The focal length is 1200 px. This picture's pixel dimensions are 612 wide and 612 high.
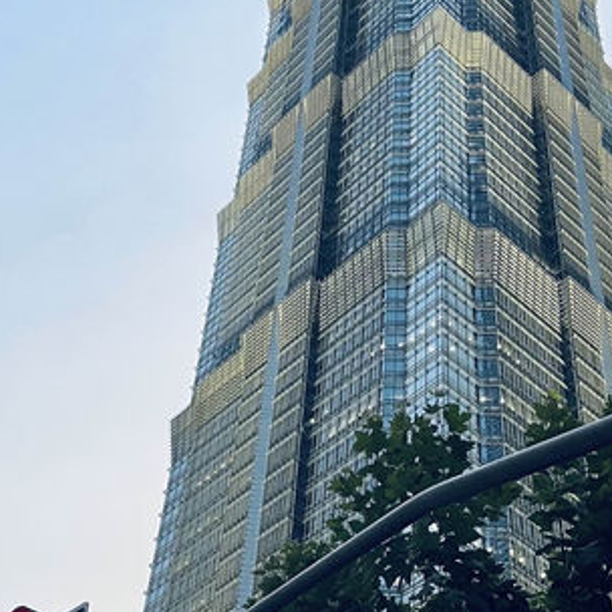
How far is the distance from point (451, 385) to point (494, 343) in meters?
6.69

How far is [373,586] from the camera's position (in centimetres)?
1258

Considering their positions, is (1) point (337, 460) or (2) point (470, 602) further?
(1) point (337, 460)

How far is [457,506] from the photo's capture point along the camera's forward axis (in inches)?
510

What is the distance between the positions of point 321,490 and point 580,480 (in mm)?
65696

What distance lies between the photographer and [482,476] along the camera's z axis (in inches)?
198

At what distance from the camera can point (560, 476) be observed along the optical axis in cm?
1316

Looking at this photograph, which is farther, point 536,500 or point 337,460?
point 337,460

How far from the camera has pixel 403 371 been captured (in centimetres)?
7757

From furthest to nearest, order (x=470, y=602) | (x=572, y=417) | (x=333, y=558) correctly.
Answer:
(x=572, y=417)
(x=470, y=602)
(x=333, y=558)

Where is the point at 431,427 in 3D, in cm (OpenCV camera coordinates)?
(149, 145, 1438)

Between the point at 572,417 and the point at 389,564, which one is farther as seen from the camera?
the point at 572,417

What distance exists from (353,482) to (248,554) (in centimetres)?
6558

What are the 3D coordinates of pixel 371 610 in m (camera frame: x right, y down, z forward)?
(0.68, 3.17, 12.62)

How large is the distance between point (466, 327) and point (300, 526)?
16709 mm

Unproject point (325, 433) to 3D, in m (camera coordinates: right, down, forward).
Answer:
(1.25, 8.52, 80.42)

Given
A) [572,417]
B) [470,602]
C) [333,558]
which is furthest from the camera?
[572,417]

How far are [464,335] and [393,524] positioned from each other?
73.3 meters

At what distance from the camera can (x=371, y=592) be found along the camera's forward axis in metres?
12.5

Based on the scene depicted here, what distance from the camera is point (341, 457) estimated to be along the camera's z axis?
253 ft

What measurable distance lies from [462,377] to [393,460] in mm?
61786

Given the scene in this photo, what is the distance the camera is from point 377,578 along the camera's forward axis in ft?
41.8

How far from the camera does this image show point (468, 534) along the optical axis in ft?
41.8
